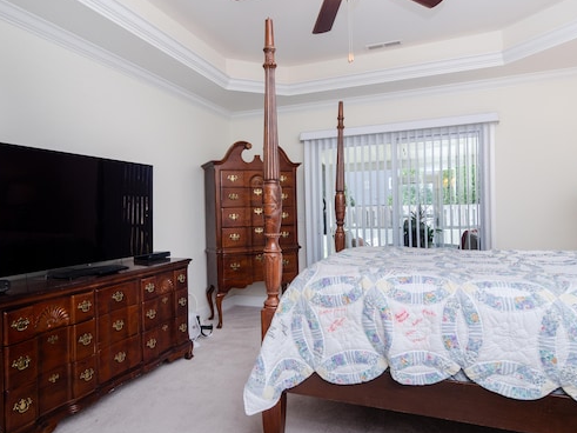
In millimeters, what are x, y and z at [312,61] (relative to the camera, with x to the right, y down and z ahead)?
(253, -1698, 4053)

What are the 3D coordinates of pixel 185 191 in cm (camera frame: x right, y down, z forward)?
(-109, -27, 388)

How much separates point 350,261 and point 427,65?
2.51m

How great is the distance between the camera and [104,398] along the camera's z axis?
2402 millimetres

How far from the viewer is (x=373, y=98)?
4301 millimetres

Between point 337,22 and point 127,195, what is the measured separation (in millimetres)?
2258

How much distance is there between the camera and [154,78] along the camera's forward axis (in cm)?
337

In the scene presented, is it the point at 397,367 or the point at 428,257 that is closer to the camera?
the point at 397,367

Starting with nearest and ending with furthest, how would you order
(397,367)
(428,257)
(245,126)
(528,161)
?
(397,367)
(428,257)
(528,161)
(245,126)

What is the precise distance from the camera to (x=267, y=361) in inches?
67.0

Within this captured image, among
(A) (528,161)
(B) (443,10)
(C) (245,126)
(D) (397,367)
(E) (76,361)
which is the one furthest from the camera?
(C) (245,126)

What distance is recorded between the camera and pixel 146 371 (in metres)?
2.61

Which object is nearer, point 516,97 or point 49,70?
point 49,70

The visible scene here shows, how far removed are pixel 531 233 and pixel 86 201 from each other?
4073 mm

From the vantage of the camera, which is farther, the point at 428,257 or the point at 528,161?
the point at 528,161

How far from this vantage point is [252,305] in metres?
4.72

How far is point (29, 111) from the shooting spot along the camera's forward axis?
7.52 ft

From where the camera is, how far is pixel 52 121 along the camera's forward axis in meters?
2.44

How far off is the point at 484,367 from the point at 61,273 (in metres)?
2.26

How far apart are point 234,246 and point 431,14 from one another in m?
2.82

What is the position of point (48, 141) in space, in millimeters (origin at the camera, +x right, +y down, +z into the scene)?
(-1608, -501, 2410)

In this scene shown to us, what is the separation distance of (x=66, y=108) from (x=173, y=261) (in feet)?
4.43

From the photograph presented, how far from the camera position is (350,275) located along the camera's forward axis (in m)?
1.78
